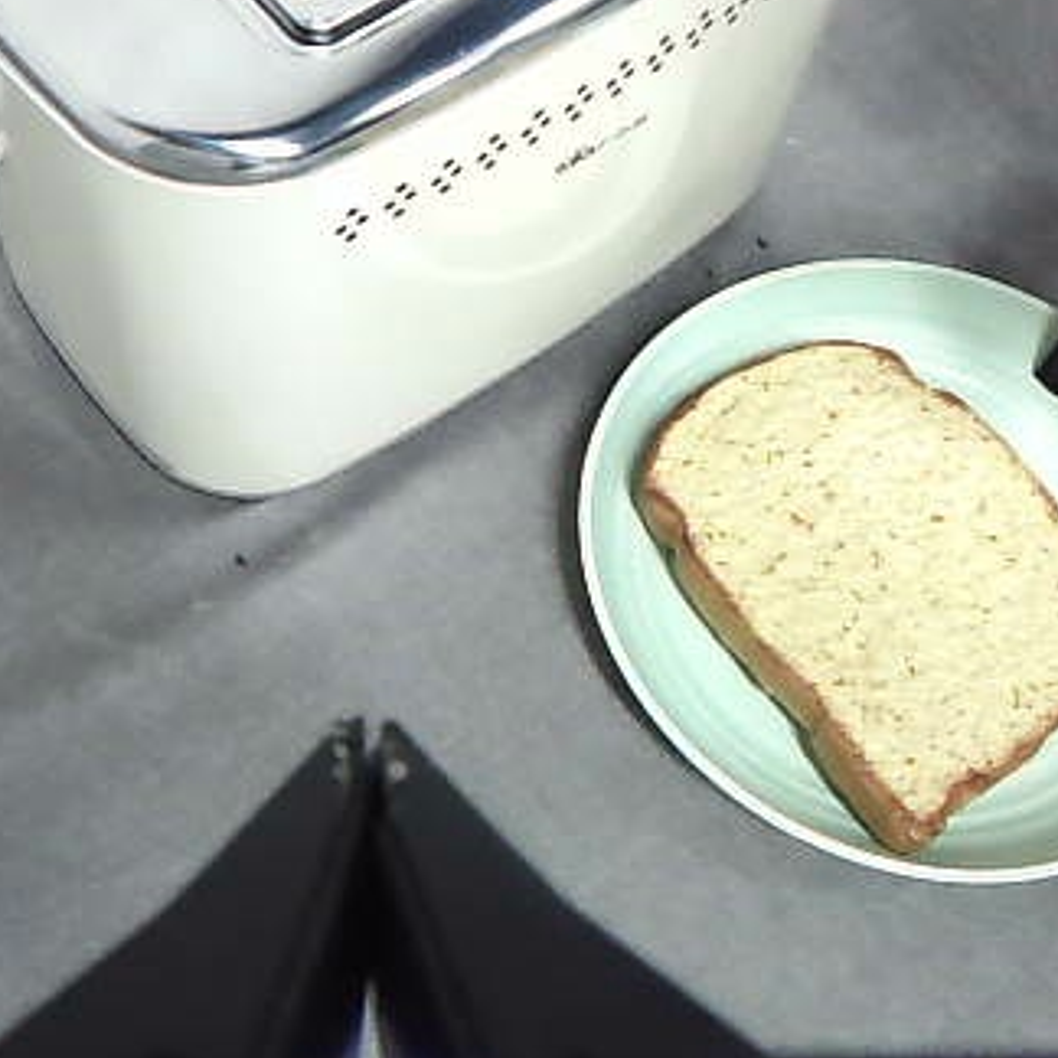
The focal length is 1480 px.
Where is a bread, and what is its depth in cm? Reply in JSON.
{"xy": [853, 533], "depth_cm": 45.5}
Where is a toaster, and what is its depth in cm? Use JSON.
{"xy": [331, 128], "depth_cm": 31.4}
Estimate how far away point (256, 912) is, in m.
0.095
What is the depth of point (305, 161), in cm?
31.4
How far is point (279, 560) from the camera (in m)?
0.463
